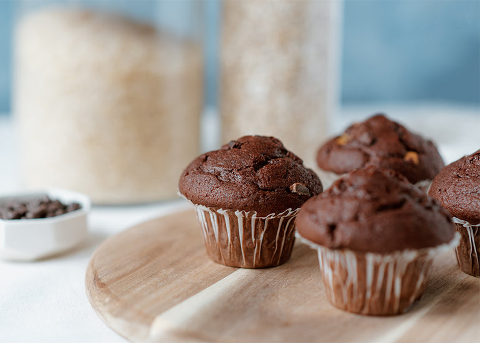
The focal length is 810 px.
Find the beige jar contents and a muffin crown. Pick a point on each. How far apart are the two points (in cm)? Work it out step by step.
Beige jar contents: pixel (105, 104), depth ≈ 55.3 cm
Muffin crown: pixel (374, 214), depth ≈ 36.0 cm
Difference in the image plane ≈ 16.5 cm
Depth difference = 55.3 − 36.0 = 19.3 cm
Distance = √(difference in the image plane² + depth difference²) = √(16.5² + 19.3²) = 25.4 cm
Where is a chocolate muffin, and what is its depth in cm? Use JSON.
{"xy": [374, 239], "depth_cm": 35.5}
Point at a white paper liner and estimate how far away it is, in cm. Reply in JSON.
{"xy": [376, 277], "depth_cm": 37.0}
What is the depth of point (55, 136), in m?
0.563
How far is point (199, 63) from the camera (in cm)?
60.6
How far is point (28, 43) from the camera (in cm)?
56.0
